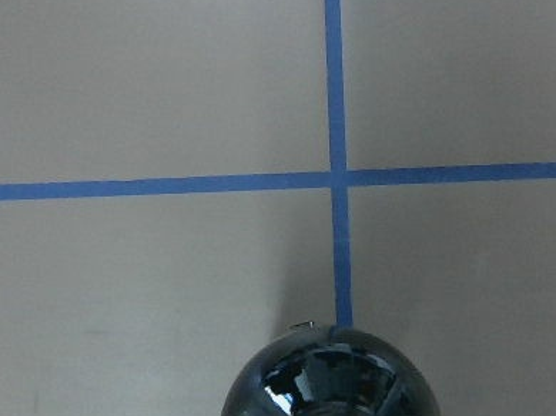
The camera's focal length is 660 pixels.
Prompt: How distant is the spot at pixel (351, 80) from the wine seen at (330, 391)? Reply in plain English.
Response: Taking depth into account, the wine seen at (330, 391) and the spot at pixel (351, 80) are 25.2 centimeters apart.

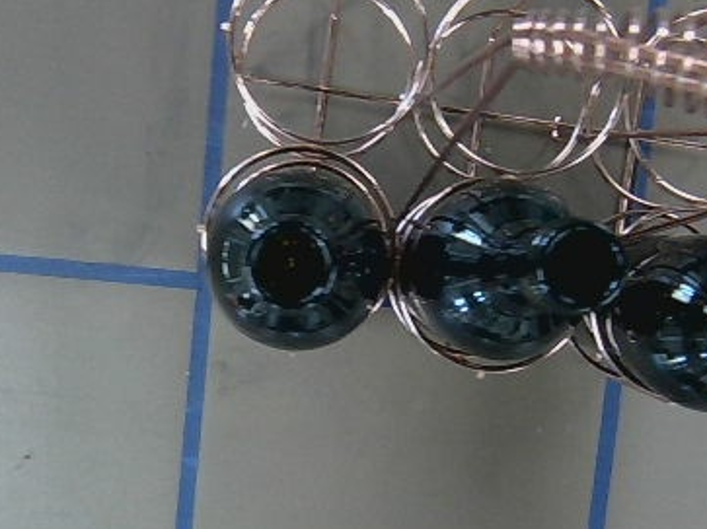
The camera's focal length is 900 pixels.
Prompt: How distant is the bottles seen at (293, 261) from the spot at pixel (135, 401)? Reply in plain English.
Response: Taking depth into account, the spot at pixel (135, 401) and the bottles seen at (293, 261) are 28.5 centimeters apart.

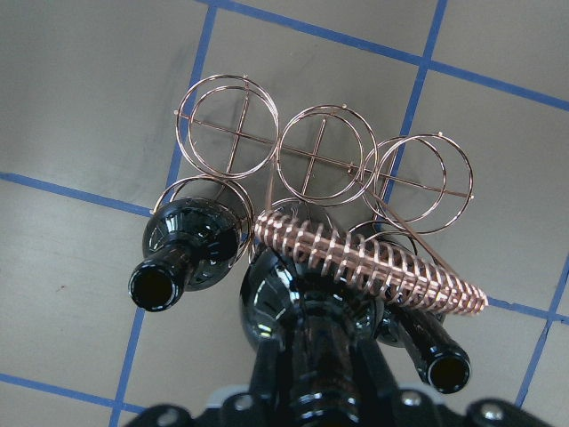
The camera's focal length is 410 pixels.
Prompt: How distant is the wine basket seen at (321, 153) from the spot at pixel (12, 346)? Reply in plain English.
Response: Taking depth into account, the spot at pixel (12, 346) and the wine basket seen at (321, 153) are 42.8 centimeters apart.

